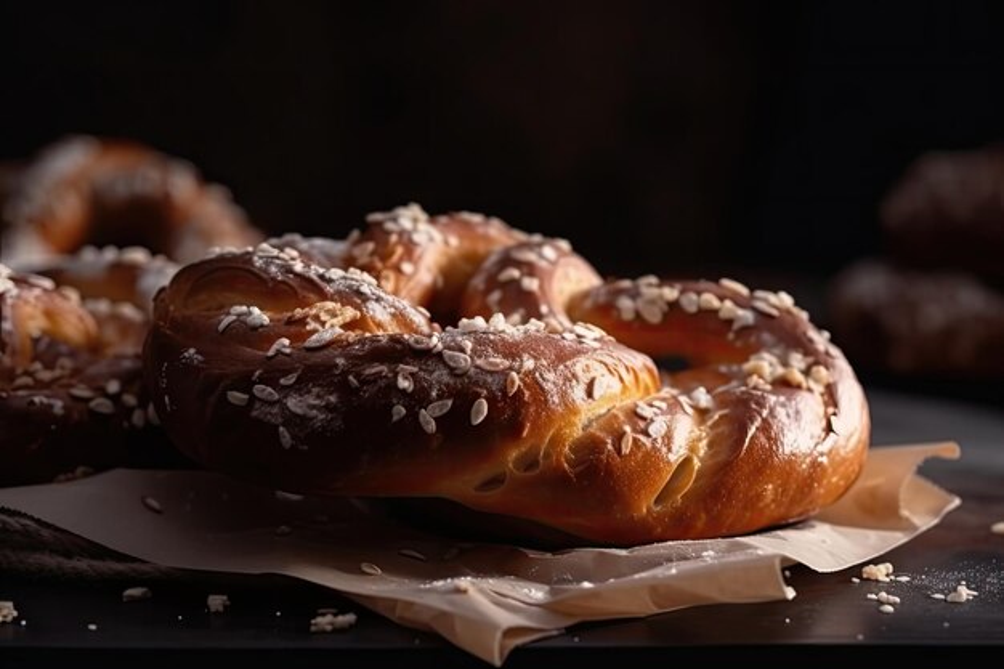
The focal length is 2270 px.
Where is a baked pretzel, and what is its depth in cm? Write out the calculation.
Position in the image: (504, 387)
Opposite edges: (151, 342), (863, 432)
Apparent size = √((863 - 151)² + (432 - 342)²) = 718 px
True size ≈ 13.0 cm
Distance = focal length × true size / apparent size = 2270 × 13.0 / 718 = 41.1 cm
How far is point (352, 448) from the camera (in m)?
0.39
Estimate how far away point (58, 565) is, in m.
0.41
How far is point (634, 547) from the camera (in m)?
0.41
